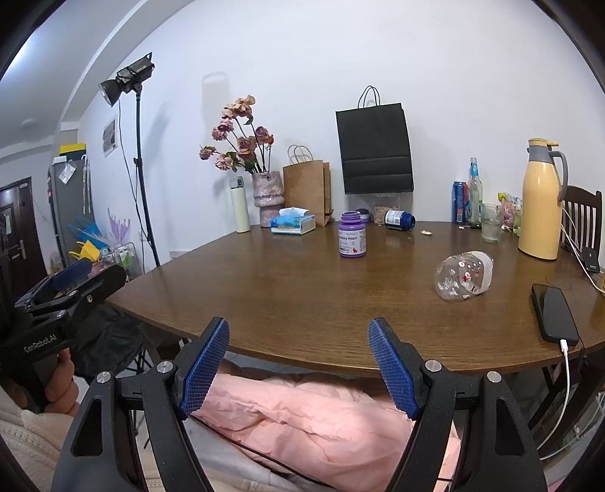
Prompt: What's the camera's distance to the surface at (186, 115) in cm?
Response: 111.4

Prompt: Depth of the surface at (332, 135) from the viewer in cm?
Response: 90.0

Prompt: Where along the depth axis is the surface at (179, 133), counting from the camera in cm?
Response: 117.1

Prompt: How far apart, point to point, are the surface at (179, 133) and the surface at (306, 94) in cm?
Response: 84.3

